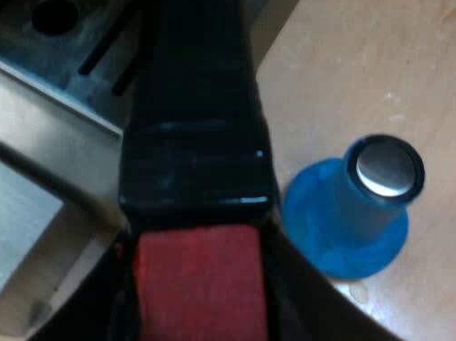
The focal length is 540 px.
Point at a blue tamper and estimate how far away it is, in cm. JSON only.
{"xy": [358, 203], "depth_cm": 17.8}
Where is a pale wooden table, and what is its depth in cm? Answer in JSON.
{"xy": [367, 24], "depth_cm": 27.3}
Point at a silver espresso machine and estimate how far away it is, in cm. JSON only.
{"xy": [51, 51], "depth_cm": 21.1}
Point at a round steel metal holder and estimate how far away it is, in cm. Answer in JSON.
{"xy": [386, 167], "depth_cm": 17.3}
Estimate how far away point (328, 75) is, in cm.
26.4
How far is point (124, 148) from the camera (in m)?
0.093
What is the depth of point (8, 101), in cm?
20.7
